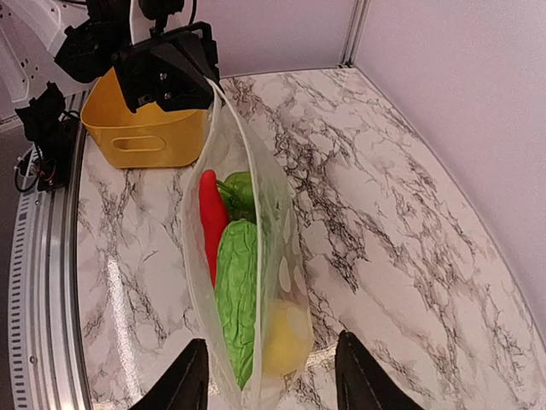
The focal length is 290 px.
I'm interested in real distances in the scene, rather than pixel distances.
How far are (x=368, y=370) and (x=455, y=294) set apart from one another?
1.410 ft

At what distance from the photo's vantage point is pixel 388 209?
0.471 metres

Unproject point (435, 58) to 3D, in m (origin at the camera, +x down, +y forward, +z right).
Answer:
(-0.309, 0.506, 0.363)

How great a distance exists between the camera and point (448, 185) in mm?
516

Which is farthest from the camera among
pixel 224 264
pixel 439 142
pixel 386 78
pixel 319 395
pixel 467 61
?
pixel 386 78

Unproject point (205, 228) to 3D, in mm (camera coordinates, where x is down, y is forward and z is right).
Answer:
(22, 243, -51)

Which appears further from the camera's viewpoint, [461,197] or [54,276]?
[461,197]

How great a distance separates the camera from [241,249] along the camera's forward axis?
0.217 metres

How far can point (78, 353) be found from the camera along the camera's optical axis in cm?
29.9

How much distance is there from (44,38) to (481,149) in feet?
2.406

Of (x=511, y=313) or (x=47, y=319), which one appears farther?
(x=511, y=313)

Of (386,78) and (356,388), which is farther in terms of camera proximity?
(386,78)

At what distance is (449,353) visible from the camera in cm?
33.3

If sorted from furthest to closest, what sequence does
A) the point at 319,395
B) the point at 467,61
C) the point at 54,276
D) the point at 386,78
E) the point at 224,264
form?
the point at 386,78 → the point at 467,61 → the point at 54,276 → the point at 319,395 → the point at 224,264

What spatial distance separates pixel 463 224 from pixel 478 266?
0.086 metres

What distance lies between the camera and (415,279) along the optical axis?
400mm

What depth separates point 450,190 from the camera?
510 mm

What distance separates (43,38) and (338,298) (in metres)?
0.523

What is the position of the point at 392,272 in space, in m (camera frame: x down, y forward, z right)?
(0.105, 0.405, 0.190)

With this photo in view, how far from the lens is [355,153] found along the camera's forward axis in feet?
1.776

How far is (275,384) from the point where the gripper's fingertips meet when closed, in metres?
0.271

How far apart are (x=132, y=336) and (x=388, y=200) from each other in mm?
452

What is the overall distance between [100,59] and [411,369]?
55.7 centimetres

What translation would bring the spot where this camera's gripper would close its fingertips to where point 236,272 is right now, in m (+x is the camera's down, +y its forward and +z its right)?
(-0.001, 0.116, -0.022)

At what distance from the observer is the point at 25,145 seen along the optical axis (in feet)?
1.637

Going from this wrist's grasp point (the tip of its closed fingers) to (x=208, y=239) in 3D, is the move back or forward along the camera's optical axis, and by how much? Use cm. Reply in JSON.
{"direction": "forward", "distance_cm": 15.1}

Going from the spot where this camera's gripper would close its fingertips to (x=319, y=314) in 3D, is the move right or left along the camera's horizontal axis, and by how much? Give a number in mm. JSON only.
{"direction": "right", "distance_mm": 69}
